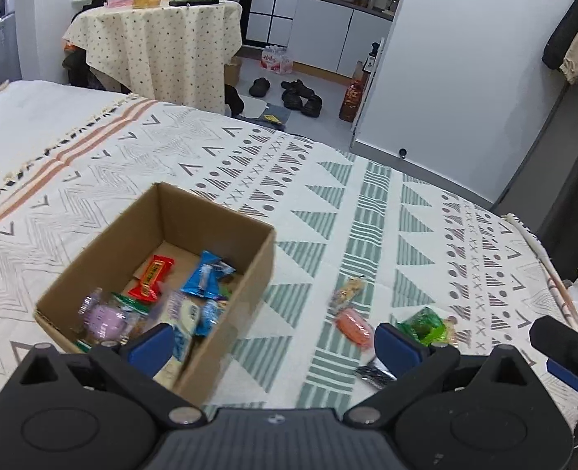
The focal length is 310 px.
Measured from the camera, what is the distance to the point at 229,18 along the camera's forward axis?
2.601ft

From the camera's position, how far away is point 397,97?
4.446ft

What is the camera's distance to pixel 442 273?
45.0 cm

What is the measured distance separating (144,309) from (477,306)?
1.556 feet

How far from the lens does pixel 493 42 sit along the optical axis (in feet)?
3.183

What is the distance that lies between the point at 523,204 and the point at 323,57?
6.588 ft

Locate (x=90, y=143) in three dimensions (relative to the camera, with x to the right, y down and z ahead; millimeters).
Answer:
(-420, -202, 532)

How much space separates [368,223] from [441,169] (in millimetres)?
1283

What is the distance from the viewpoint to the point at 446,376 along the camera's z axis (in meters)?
0.075

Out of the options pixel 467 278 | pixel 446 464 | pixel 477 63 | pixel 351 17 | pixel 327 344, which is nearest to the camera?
pixel 446 464

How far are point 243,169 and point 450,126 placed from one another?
128.5 cm

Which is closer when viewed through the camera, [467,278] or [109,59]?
[467,278]

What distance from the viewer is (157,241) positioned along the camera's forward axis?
363 millimetres

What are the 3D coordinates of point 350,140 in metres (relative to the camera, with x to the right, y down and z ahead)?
(0.362, -0.558, 1.711)

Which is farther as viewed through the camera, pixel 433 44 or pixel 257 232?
pixel 433 44

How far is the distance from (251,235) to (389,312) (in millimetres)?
212

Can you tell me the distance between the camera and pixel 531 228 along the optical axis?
43.84 inches

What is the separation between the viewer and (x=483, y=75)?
3.605 feet

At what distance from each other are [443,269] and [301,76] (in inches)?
94.31

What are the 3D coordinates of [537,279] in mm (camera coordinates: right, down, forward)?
(509, 81, 466)

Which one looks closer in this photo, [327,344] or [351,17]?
[327,344]

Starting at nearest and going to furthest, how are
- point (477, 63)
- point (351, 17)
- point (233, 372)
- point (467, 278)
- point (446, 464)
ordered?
point (446, 464)
point (233, 372)
point (467, 278)
point (477, 63)
point (351, 17)

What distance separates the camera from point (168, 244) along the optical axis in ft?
1.241
